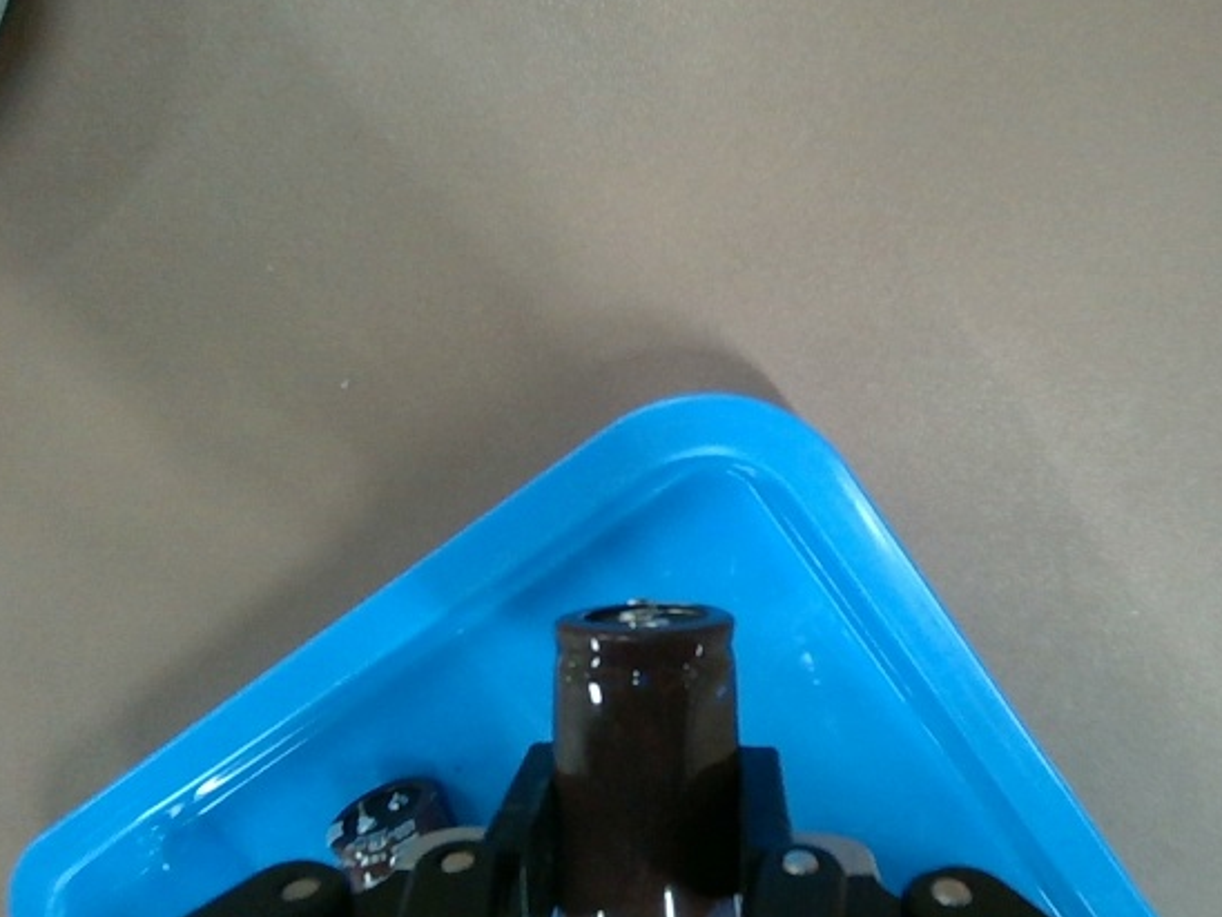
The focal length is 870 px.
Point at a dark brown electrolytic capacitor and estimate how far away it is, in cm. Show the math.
Pixel: (641, 755)
Opposite edges: (560, 809), (739, 809)
Size in the image = 739 − 560 = 179 px
True size ≈ 2.9 cm
Distance from the camera = focal length × true size / size in the image = 870 × 2.9 / 179 = 14.1 cm
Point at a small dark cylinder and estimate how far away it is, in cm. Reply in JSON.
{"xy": [389, 822], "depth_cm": 23.0}
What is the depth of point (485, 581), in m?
0.199
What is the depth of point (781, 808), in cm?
13.6
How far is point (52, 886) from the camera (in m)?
0.229
